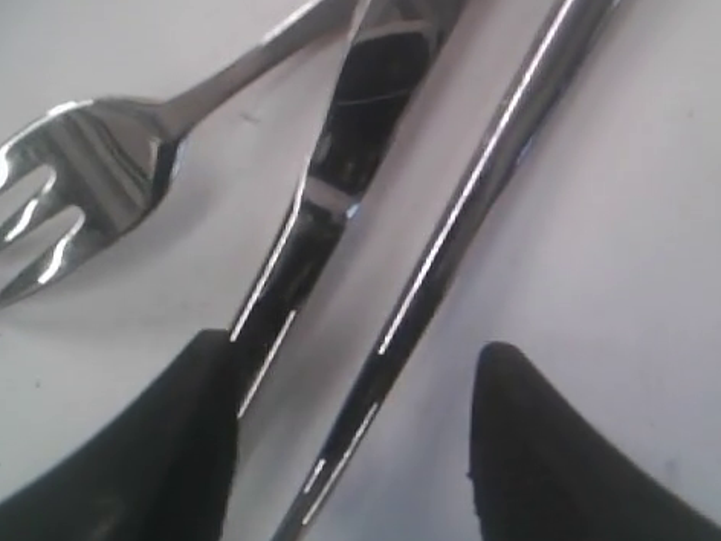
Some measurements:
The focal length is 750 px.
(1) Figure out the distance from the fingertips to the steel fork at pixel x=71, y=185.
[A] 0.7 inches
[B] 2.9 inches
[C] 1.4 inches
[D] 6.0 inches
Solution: [B] 2.9 inches
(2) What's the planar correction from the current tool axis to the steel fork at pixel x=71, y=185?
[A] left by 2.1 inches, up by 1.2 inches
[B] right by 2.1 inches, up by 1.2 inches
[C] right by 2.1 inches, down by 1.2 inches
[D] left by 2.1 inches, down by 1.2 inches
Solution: [A] left by 2.1 inches, up by 1.2 inches
